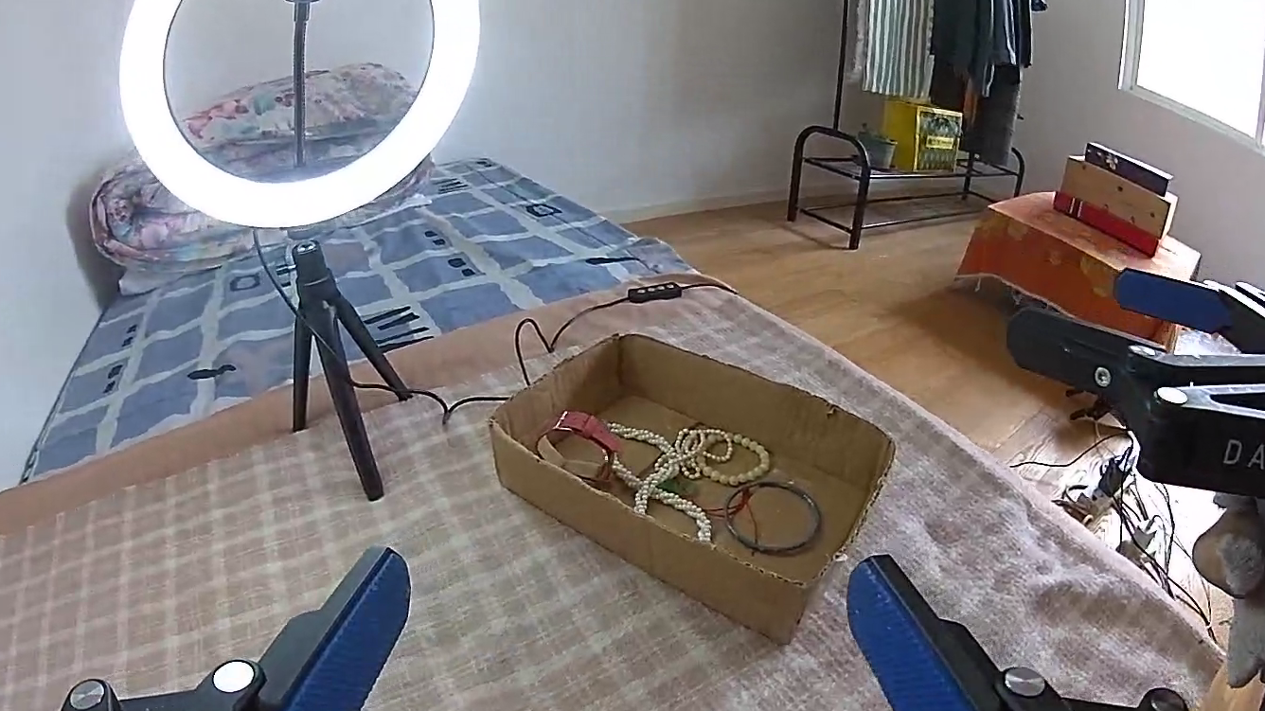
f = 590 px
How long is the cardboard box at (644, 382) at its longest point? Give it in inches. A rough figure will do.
Approximately 10 inches.
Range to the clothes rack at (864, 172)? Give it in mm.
1681 millimeters or so.
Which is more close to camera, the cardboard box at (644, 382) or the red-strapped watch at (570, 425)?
That would be the red-strapped watch.
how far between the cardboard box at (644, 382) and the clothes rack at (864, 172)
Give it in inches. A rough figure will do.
About 62 inches apart.
